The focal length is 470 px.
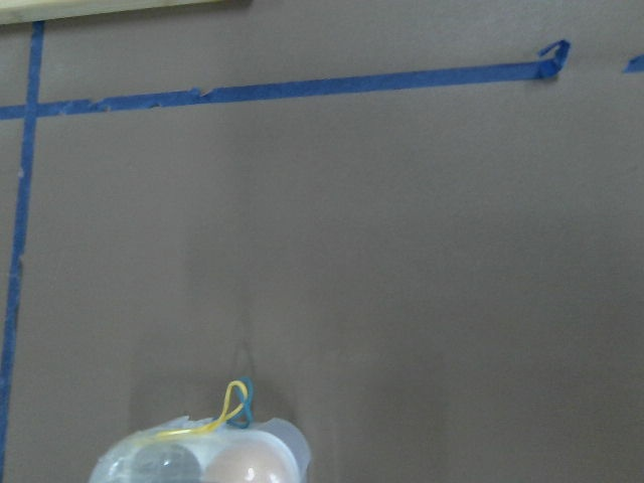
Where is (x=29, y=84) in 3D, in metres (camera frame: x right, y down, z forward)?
(-0.210, -0.112, 0.331)

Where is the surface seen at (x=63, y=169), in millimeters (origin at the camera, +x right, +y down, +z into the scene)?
(-178, -48, 318)

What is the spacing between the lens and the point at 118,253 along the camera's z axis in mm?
303

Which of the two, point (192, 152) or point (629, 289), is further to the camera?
point (192, 152)

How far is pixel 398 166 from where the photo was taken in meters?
0.271

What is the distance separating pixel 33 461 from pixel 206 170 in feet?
0.723

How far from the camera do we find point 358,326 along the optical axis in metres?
0.267

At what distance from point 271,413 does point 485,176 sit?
18.3 centimetres

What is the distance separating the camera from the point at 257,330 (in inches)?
10.98

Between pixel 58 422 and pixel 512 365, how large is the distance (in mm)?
282

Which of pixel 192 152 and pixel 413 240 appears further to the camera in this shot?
pixel 192 152

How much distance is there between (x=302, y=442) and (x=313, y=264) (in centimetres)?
10.0

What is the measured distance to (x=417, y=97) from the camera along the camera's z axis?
27.3 centimetres

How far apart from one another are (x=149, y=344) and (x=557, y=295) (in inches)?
9.50

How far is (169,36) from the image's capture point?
0.311m

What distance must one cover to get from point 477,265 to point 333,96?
13.1 cm

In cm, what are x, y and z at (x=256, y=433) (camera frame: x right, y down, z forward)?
(-3.5, 10.0, 24.0)

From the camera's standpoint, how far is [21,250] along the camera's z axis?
0.319 m

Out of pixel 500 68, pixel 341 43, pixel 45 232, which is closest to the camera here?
pixel 500 68

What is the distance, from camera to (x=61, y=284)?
12.20 inches

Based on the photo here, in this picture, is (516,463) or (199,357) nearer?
(516,463)

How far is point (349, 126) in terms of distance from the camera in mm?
280

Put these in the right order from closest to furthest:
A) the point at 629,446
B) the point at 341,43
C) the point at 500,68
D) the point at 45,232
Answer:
the point at 629,446 → the point at 500,68 → the point at 341,43 → the point at 45,232
